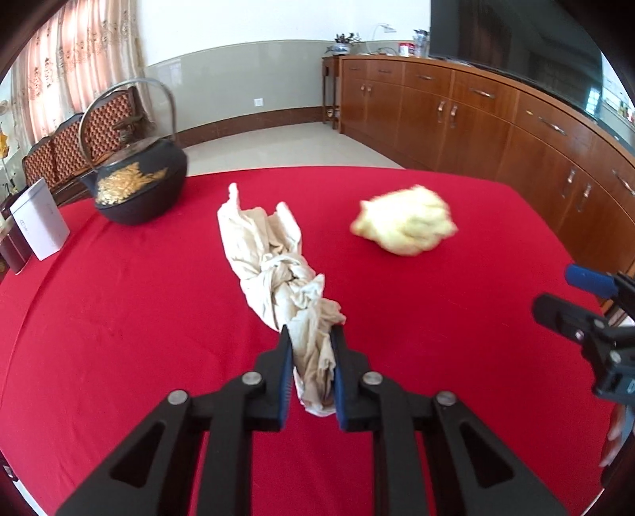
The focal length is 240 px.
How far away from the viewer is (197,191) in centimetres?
30.6

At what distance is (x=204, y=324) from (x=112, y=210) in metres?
0.201

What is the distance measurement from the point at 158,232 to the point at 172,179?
0.065 meters

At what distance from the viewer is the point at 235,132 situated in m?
2.075

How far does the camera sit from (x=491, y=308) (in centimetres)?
16.2

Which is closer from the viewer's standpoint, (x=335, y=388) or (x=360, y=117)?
(x=335, y=388)

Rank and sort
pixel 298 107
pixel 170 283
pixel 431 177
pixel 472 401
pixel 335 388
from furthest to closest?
1. pixel 298 107
2. pixel 431 177
3. pixel 170 283
4. pixel 472 401
5. pixel 335 388

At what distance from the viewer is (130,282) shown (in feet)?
0.627

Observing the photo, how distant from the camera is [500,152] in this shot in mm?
738

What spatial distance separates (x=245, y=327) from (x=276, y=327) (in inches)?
2.18

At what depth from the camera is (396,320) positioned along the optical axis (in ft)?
0.532

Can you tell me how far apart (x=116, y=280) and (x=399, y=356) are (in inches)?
10.61

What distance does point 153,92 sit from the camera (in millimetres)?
1421

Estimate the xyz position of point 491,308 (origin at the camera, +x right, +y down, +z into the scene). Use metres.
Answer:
(0.153, 0.032, 0.162)

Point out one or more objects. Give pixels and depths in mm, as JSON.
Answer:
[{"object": "beige crumpled rag", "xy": [278, 274], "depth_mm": 126}, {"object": "red worktop", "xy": [119, 318], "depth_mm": 162}]

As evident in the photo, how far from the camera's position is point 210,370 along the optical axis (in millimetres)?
139

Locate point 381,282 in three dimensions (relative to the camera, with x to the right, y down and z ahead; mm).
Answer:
(56, 10, 187)

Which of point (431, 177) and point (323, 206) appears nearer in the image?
point (323, 206)
